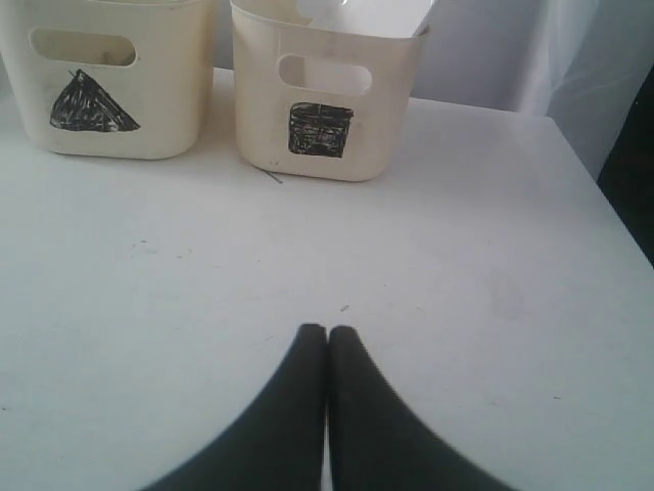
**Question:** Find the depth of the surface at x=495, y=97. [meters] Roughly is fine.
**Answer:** 0.78 m, roughly.

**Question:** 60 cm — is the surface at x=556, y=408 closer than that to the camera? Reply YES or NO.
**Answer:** YES

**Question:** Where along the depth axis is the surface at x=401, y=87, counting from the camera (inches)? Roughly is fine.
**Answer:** Somewhere near 17 in.

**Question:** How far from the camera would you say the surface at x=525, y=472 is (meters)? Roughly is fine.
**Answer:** Close to 0.28 m.

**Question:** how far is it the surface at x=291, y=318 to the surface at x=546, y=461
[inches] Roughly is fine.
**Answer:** Around 7 in, point to point.

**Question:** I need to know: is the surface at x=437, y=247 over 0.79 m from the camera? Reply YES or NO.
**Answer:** NO

